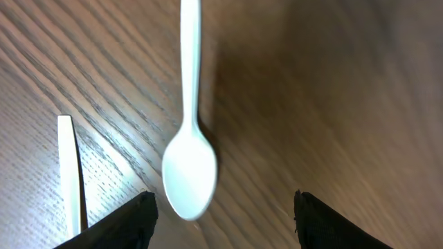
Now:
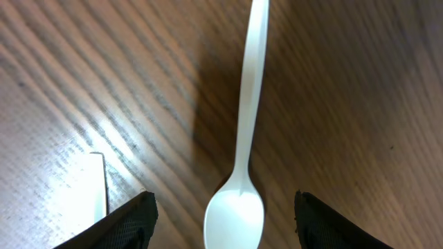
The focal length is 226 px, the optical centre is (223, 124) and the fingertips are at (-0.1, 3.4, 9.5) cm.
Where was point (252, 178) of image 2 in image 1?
[203, 131]
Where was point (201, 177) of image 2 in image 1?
[158, 133]
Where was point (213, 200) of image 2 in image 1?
[168, 151]
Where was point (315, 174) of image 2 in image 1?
[261, 124]
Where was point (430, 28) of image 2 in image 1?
out of view
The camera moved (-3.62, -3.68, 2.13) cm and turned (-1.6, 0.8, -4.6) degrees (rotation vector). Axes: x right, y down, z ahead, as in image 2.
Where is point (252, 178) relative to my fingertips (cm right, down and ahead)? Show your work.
In image 1: (203, 131)
Lens distortion: small
Corrected for the turn = (203, 131) rotated by (1.6, -0.8, 4.6) degrees = (200, 123)
Shift in y = 123 − 178 = -55 px
Pixels from centre = 123 − 124 = -1 px
Depth = (focal length × move down − pixels from centre × move ahead) / shift = (226 × (-3.68) − (-1) × 2.13) / (-55) = (-831.68 − (-2.13)) / (-55) = -829.55 / (-55) = 15.1 cm
Right of the camera = (x − centre x) × depth / focal length = (252 − 223) × 15.1 / 226 = 1.9 cm
Down from the camera = (y − centre y) × depth / focal length = (178 − 124) × 15.1 / 226 = 3.6 cm
Offset = (right, down, depth) − fingertips = (1.9, 3.6, 15.1) − (-0.1, 3.4, 9.5) = (2.0, 0.2, 5.6) cm
Between the fingers? no
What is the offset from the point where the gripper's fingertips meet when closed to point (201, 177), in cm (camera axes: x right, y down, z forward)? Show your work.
In image 1: (158, 133)
Lens distortion: small
Corrected for the turn = (158, 133) rotated by (1.6, -0.8, 4.6) degrees = (154, 121)
Shift in y = 121 − 177 = -56 px
Pixels from centre = 121 − 124 = -3 px
Depth = (focal length × move down − pixels from centre × move ahead) / shift = (226 × (-3.68) − (-3) × 2.13) / (-56) = (-831.68 − (-6.39)) / (-56) = -825.29 / (-56) = 14.7 cm
Right of the camera = (x − centre x) × depth / focal length = (201 − 223) × 14.7 / 226 = -1.4 cm
Down from the camera = (y − centre y) × depth / focal length = (177 − 124) × 14.7 / 226 = 3.4 cm
Offset = (right, down, depth) − fingertips = (-1.4, 3.4, 14.7) − (-0.1, 3.4, 9.5) = (-1.3, 0.0, 5.2) cm
Between the fingers? no
